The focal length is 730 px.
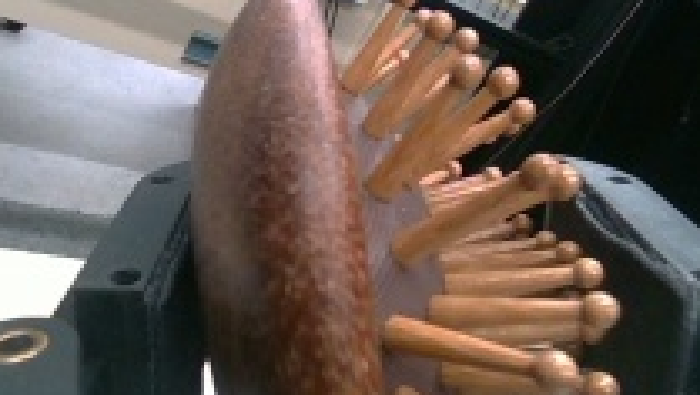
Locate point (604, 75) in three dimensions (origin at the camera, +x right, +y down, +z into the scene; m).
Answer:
(0.456, -0.221, 1.327)

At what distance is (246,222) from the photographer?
73 millimetres

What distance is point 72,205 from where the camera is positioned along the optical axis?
141.4 centimetres

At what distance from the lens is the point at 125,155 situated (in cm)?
166.4

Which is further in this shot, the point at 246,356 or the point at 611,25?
the point at 611,25

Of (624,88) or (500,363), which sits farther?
(624,88)

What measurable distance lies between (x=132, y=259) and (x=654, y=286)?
60mm

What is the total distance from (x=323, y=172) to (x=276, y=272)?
0.012 meters

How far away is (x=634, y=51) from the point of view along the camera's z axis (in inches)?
51.99

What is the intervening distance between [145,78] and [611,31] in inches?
50.62

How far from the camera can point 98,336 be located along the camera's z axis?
0.077 metres

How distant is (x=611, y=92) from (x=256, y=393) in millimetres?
1392

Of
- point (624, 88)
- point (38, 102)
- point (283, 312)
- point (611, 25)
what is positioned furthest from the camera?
point (38, 102)

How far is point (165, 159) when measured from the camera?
1.743 metres

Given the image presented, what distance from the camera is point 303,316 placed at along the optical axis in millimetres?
68

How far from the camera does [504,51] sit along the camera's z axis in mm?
1270

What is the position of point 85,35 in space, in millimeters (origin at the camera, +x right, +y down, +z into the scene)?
(-478, -293, 1276)

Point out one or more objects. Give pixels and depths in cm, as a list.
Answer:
- brush (283, 276): 7.0 cm
